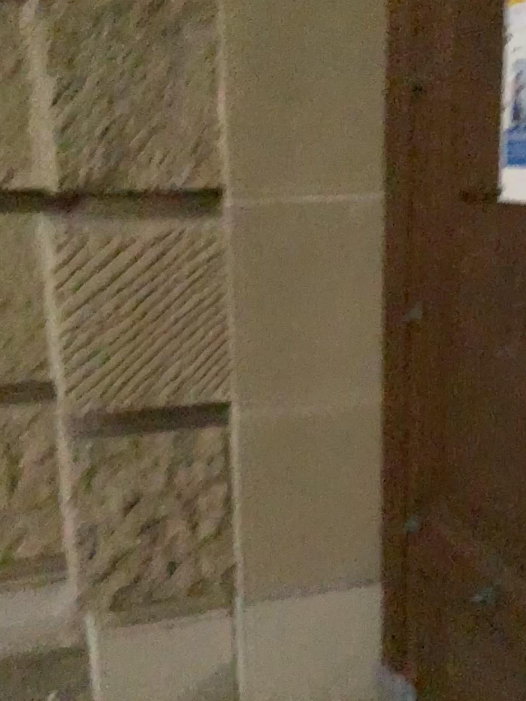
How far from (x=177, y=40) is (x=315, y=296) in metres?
0.66

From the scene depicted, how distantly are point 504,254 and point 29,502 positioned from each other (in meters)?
1.48

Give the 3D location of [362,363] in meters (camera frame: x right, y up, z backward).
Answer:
(0.25, -0.03, -2.22)

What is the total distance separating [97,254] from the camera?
2.01 metres

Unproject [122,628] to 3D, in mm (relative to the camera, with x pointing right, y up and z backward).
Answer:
(-357, -708, -2281)

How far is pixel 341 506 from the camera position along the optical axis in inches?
90.1

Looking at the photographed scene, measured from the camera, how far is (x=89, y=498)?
216cm

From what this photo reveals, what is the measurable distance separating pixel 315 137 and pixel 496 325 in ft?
2.06

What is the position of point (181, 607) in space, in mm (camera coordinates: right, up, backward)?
(-211, -666, -2317)

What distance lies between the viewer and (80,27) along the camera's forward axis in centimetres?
192

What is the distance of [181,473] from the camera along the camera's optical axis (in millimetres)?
2198

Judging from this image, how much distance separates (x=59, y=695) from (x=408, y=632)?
0.97 metres

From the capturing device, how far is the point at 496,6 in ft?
5.54

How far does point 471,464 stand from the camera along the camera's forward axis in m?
1.92

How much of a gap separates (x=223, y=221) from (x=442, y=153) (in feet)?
1.70

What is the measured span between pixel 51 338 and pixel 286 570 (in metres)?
0.84

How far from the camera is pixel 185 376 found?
213cm

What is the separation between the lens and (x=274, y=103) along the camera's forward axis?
6.63 feet
